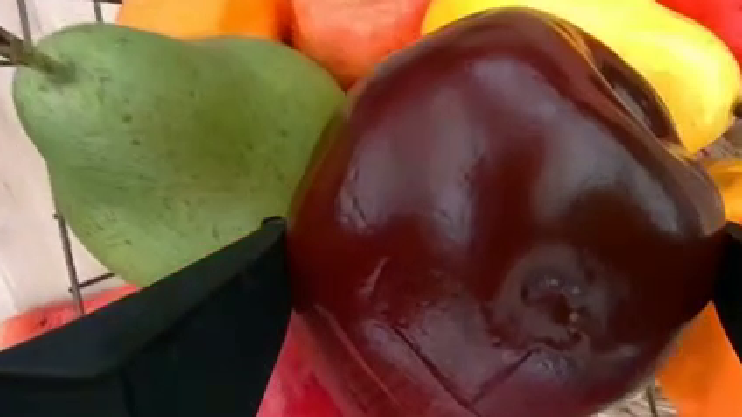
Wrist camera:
[INFO] camera range to the dark red apple (centimetres): 8.0
[INFO] camera range to the green pear (centimetres): 11.4
[INFO] Euclidean distance the green pear at (161, 132) to the dark red apple at (510, 228) (centimetres): 7.7
[INFO] width across the dark red apple (centimetres): 7.0
